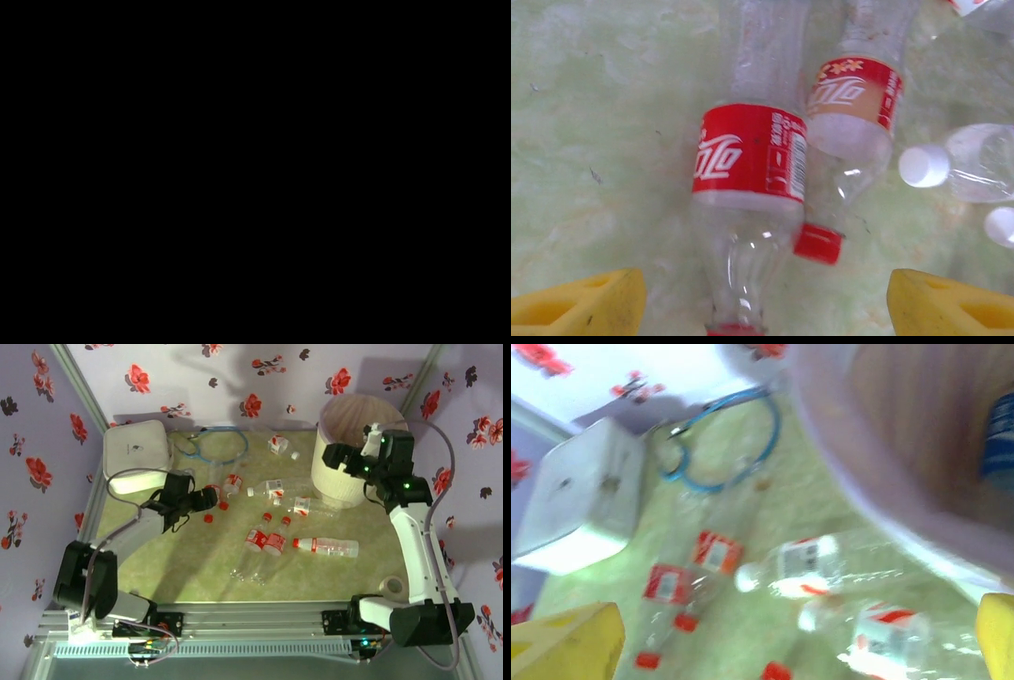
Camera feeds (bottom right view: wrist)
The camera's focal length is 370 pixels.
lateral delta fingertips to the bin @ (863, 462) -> 24 millimeters to the right
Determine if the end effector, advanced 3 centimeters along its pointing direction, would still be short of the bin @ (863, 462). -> yes
